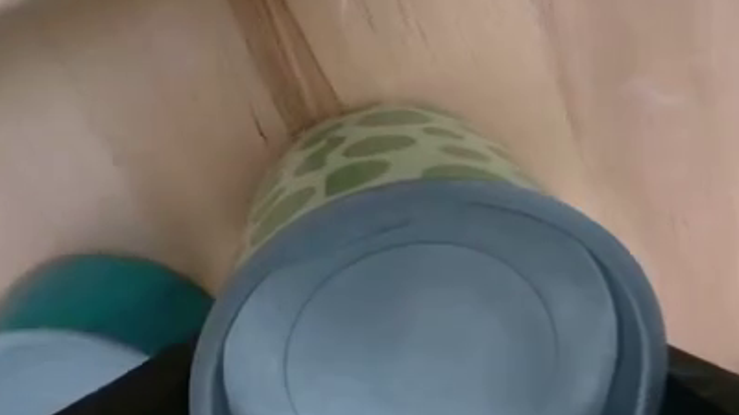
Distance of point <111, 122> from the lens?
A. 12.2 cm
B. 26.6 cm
A
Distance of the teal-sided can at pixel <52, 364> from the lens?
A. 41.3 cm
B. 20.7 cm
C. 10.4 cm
C
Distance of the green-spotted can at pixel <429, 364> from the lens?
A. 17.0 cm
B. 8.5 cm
B
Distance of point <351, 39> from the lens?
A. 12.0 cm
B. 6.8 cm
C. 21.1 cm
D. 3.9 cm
A
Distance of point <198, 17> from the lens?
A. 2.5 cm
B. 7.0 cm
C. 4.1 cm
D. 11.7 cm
D
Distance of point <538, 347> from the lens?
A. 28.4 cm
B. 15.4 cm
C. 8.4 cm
C
